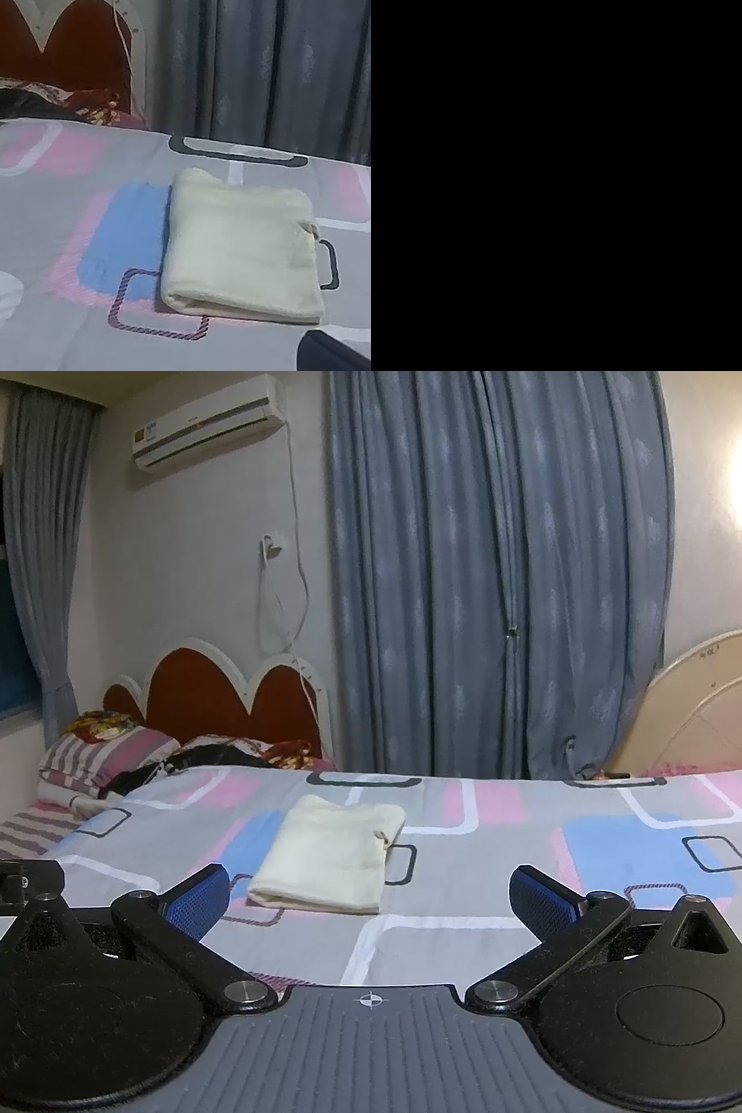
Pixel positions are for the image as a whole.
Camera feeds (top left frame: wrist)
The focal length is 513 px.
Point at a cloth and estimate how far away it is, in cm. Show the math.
Pixel: (243, 249)
Edges: (166, 238), (317, 254)
Size in pixels = sqrt((317 - 166)^2 + (254 - 238)^2) = 152 px
Physical size: about 19.5 cm
Depth = focal length * physical size / size in pixels = 513 * 19.5 / 152 = 65.8 cm
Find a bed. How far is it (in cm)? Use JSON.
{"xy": [26, 227], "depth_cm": 69.1}
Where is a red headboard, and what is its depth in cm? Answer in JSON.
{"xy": [5, 28], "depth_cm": 176.6}
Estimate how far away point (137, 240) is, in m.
0.69
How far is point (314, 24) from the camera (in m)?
1.50
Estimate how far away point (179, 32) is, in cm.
160.2
